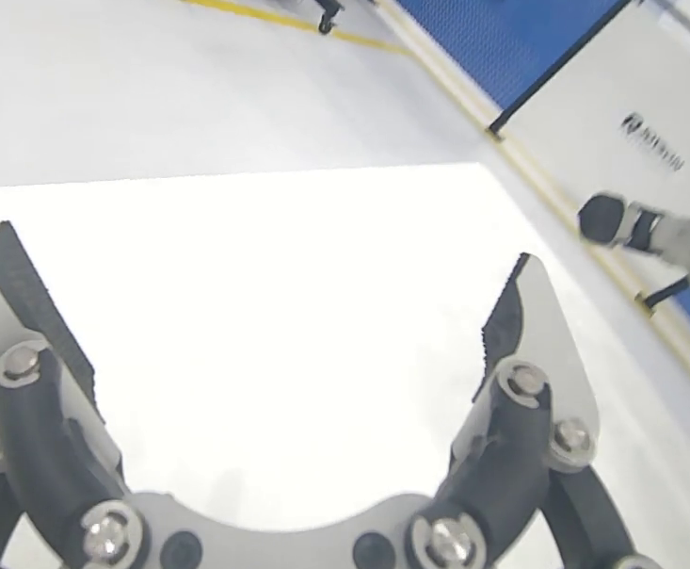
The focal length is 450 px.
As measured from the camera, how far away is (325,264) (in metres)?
0.408

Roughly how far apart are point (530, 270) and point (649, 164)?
3.090 meters

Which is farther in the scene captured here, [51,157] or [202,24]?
[202,24]

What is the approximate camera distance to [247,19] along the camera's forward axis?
6.540 feet

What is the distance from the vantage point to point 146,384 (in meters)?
0.252

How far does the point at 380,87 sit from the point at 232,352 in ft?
8.131

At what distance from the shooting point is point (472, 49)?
3050mm

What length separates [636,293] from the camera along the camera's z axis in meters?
2.867

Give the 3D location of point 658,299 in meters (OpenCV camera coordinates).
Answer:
(1.772, 0.078, 2.749)

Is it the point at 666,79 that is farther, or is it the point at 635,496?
the point at 666,79

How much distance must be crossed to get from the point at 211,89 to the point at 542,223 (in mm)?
2015

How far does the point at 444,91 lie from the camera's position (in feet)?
10.119

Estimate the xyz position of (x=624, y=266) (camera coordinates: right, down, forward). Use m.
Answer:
(1.671, -0.115, 2.885)

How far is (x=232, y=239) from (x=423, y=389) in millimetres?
206

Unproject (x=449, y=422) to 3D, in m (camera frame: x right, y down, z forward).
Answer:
(0.088, 0.116, 0.408)

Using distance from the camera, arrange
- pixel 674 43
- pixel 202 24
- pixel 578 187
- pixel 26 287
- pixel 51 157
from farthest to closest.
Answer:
pixel 578 187, pixel 674 43, pixel 202 24, pixel 51 157, pixel 26 287

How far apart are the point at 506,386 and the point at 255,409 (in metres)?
0.228

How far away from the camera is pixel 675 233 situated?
479 mm

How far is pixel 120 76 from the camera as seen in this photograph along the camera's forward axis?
4.184 ft

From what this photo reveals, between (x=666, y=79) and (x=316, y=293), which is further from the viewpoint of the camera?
(x=666, y=79)

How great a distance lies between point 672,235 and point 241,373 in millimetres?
450

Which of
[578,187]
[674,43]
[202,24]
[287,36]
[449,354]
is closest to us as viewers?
[449,354]

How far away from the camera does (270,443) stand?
0.939ft
